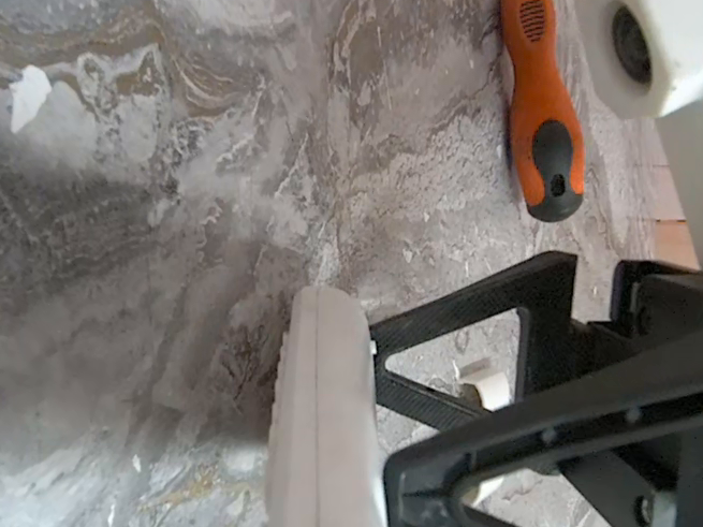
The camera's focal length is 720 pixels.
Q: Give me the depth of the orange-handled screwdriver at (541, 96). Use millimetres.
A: 330 millimetres from the camera.
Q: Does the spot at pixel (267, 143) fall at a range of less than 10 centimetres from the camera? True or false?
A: False
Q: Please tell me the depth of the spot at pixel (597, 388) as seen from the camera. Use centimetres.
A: Looks like 14.0 centimetres.
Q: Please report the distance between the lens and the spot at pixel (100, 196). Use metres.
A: About 0.154 metres.
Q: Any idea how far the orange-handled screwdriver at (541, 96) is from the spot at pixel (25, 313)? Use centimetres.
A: Looks like 25.4 centimetres.
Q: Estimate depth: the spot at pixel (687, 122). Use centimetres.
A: Estimated at 17.6 centimetres.
